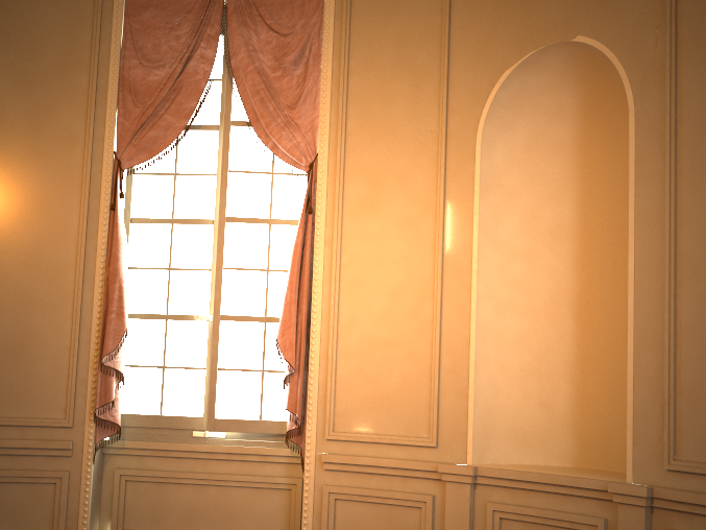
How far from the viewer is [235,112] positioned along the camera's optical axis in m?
5.94

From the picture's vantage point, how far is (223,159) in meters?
5.87

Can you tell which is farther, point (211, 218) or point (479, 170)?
point (211, 218)

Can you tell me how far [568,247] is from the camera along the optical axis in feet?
17.1

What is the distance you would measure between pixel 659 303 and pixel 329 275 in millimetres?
2001

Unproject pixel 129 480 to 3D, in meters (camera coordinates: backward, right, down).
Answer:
(-5.81, -1.41, 1.36)

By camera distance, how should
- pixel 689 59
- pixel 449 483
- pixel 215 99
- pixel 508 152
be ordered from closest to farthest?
pixel 689 59, pixel 449 483, pixel 508 152, pixel 215 99

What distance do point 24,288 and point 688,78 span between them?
12.9ft

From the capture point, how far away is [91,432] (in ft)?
18.3

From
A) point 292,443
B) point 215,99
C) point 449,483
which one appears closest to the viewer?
point 449,483

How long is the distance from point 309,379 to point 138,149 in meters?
1.81

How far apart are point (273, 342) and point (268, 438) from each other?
1.96ft

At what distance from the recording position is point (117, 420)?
5.65 meters

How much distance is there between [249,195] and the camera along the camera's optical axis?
5.87m

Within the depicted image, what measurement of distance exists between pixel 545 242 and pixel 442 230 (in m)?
0.60

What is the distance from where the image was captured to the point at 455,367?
16.7 ft

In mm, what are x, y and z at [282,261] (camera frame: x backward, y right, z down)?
(-5831, -447, -22)

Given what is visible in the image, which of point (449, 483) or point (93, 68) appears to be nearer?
point (449, 483)

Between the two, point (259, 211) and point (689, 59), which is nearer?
point (689, 59)

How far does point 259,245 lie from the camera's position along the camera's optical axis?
5836 mm

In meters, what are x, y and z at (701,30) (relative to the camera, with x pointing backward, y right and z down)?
(-4.27, 1.60, -1.07)

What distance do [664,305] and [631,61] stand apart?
1.23m

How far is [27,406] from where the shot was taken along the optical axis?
5.57 metres
